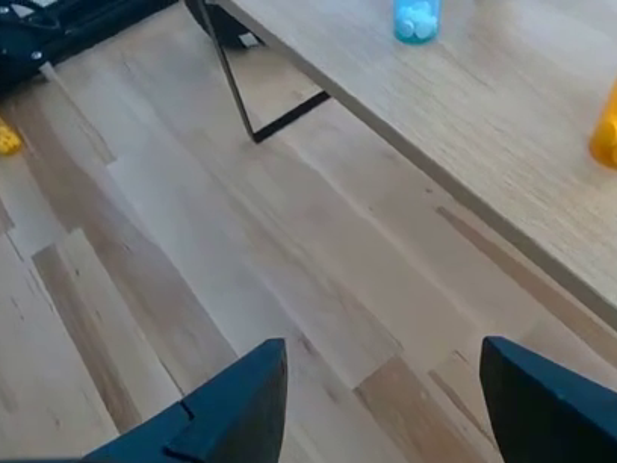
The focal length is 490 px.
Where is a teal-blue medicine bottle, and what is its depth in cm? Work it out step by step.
Location: (424, 27)
Edge pixels: (395, 21), (439, 21)
Span in the image = 439 - 395 = 44 px
True span: about 2.1 cm
Distance from the camera = focal length * true span / span in the image = 490 * 2.1 / 44 = 23.4 cm
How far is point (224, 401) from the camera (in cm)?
7.5
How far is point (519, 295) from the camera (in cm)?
32.9
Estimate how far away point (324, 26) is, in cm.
25.8
